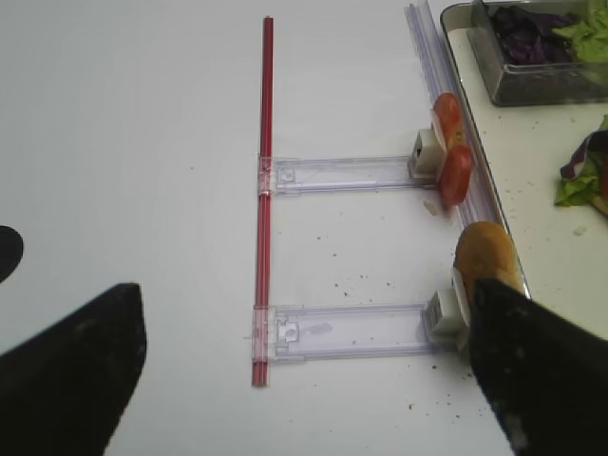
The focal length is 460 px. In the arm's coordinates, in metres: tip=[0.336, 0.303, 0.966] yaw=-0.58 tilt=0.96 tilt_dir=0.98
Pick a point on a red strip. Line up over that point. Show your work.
Red strip: pixel (262, 280)
Where the gripper would land: (302, 432)
Error right in the image ≈ -0.030 m
Error up in the image ≈ 0.104 m
Image right, in the arm's axes = (cos(yaw), sin(yaw)) = (cos(-0.58), sin(-0.58)) = (0.836, -0.548)
Image up, in the arm's axes = (-sin(yaw), cos(yaw)) = (0.548, 0.836)
Move = error right × image right + error up × image up = -0.030 × (0.836, -0.548) + 0.104 × (0.548, 0.836) = (0.032, 0.103) m
Goal = tip + move = (0.336, 0.303) + (0.032, 0.103) = (0.368, 0.406) m
Distance to move = √(0.032² + 0.103²) = 0.108 m
Lined up already (within 0.02 m)? 0.108 ≥ 0.02, so no
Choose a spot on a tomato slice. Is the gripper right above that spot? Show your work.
Tomato slice: pixel (454, 180)
Where the gripper would land: (302, 432)
Error right in the image ≈ 0.114 m
Error up in the image ≈ 0.162 m
Image right, in the arm's axes = (cos(yaw), sin(yaw)) = (cos(-0.58), sin(-0.58)) = (0.836, -0.548)
Image up, in the arm's axes = (-sin(yaw), cos(yaw)) = (0.548, 0.836)
Move = error right × image right + error up × image up = 0.114 × (0.836, -0.548) + 0.162 × (0.548, 0.836) = (0.184, 0.073) m
Goal = tip + move = (0.336, 0.303) + (0.184, 0.073) = (0.520, 0.376) m
Distance to move = √(0.184² + 0.073²) = 0.198 m
Lined up (within 0.02 m)? 0.198 ≥ 0.02, so no
